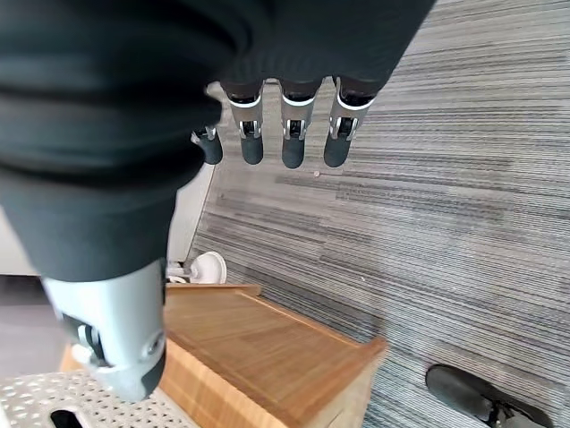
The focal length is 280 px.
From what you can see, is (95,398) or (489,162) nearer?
(95,398)

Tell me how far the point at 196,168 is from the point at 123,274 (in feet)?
0.108

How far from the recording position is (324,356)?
445 mm

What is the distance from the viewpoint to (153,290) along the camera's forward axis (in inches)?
3.12

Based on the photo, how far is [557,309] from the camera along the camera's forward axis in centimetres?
48.1

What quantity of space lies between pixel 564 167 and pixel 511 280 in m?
0.219

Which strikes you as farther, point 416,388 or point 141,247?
point 416,388

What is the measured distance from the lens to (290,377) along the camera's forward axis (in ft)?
1.076

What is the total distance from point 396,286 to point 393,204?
0.177m

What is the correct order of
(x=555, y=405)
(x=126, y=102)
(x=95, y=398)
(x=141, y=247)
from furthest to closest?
1. (x=555, y=405)
2. (x=95, y=398)
3. (x=141, y=247)
4. (x=126, y=102)

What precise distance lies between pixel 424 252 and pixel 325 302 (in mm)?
240

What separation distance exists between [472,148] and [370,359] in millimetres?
460

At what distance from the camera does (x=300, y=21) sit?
0.205 feet

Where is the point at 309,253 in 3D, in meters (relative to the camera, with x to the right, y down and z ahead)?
(0.060, 0.101, 0.708)

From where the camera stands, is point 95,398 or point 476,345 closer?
point 95,398

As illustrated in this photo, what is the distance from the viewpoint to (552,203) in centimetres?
51.8

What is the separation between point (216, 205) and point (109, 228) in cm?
86.8

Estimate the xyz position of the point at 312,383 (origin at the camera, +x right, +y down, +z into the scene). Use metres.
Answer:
(0.033, 0.205, 0.333)

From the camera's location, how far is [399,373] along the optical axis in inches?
22.10

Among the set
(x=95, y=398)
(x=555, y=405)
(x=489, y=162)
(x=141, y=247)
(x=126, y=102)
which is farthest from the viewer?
(x=489, y=162)

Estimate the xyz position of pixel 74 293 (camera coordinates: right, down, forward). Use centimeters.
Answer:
(-5.2, 2.0, 6.6)

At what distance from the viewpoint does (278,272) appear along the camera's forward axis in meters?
0.738

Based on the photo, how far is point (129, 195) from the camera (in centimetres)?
6.0
